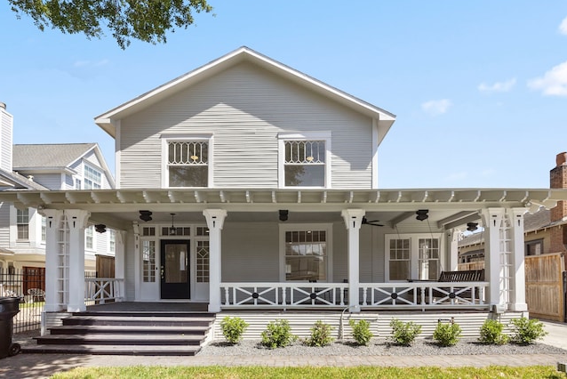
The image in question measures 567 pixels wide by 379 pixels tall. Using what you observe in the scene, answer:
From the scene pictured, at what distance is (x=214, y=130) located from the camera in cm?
1363

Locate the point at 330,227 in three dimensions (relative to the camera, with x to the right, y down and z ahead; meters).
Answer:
(1.42, 1.15, 14.45)

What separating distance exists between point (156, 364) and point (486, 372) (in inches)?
228

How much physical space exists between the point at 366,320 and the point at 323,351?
5.41ft

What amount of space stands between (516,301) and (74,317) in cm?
1028

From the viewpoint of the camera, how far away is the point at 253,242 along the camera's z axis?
1441cm

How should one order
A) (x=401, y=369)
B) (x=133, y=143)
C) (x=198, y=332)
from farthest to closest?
(x=133, y=143)
(x=198, y=332)
(x=401, y=369)

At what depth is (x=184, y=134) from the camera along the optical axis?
13.6 metres

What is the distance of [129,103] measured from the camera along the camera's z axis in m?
13.3

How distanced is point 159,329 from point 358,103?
7.75 meters

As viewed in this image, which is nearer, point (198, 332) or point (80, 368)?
point (80, 368)

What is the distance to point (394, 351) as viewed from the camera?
9.61m

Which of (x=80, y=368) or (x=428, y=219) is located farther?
(x=428, y=219)

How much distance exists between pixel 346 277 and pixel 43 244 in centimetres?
1524

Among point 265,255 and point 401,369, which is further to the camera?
point 265,255

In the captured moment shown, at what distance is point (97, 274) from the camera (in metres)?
15.7

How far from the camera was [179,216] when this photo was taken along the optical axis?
45.0 ft

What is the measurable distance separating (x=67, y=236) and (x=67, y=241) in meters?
0.21

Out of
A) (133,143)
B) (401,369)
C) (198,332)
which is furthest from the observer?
(133,143)

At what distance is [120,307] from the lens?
41.0 ft

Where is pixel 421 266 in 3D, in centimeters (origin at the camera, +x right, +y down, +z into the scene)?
(442, 246, 1514)

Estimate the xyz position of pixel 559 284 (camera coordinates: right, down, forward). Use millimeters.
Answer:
(8237, 2825, 14135)

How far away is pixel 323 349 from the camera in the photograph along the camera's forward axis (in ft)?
32.3
